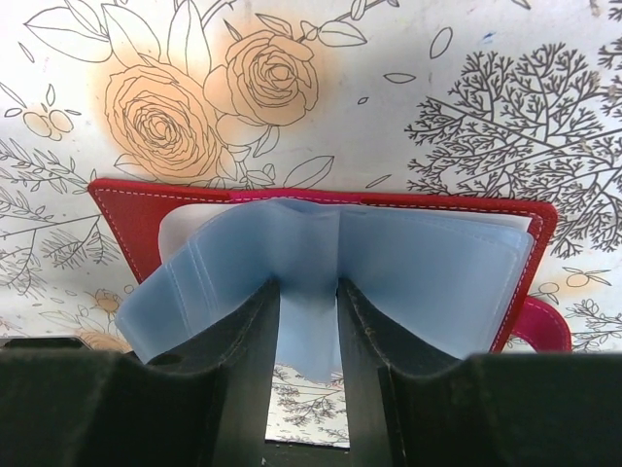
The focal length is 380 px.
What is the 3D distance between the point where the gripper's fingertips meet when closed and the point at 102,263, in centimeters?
10.0

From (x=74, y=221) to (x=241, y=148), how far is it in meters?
0.090

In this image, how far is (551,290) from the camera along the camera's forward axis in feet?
0.440

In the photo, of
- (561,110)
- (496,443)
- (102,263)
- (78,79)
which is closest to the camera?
(496,443)

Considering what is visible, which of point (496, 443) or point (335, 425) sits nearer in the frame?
point (496, 443)

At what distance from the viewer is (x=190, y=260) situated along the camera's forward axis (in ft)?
0.463

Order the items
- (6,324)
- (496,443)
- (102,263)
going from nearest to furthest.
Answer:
(496,443), (102,263), (6,324)

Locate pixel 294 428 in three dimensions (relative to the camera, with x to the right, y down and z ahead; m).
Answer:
(-0.011, 0.128, 0.254)

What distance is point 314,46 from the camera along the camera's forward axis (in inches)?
3.82

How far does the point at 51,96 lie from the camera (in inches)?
4.81

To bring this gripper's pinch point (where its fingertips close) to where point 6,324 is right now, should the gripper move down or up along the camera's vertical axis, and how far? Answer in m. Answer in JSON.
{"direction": "down", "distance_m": 0.035}

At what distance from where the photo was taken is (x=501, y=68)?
9.2 centimetres

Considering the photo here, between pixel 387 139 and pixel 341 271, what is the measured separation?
2.03 inches

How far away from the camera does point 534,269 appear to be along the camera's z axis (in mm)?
128

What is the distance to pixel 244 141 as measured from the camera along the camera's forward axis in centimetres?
11.9

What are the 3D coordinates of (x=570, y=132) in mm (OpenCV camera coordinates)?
(68, -27, 98)

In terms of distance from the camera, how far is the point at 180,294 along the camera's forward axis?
0.493ft

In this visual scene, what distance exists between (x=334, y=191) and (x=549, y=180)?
6.3cm

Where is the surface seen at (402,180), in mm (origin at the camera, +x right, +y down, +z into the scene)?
(28, -17, 117)

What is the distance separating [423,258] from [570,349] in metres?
0.073

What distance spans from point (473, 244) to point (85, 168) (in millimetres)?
140

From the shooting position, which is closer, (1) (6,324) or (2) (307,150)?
(2) (307,150)

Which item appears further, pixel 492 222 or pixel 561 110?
pixel 492 222

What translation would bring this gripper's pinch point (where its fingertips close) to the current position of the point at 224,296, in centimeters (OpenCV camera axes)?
(-3.3, 0.3, 0.1)

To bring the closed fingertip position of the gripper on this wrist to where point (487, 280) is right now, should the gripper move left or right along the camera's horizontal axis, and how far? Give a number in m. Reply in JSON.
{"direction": "right", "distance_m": 0.061}

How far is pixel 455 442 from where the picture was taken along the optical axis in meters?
0.037

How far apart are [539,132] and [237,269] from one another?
106 millimetres
